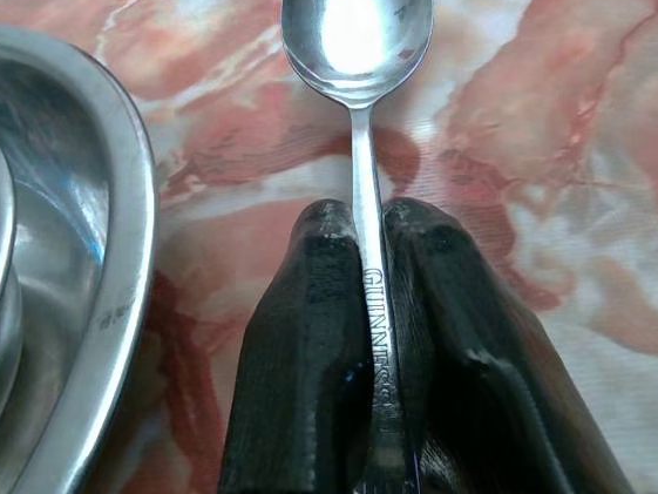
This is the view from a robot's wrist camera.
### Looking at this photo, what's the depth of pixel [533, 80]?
~14 cm

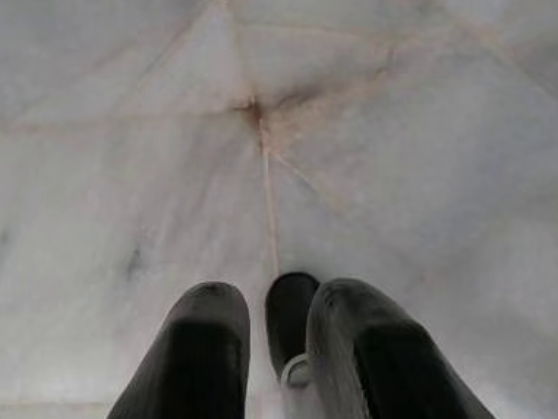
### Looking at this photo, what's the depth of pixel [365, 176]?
~68 cm

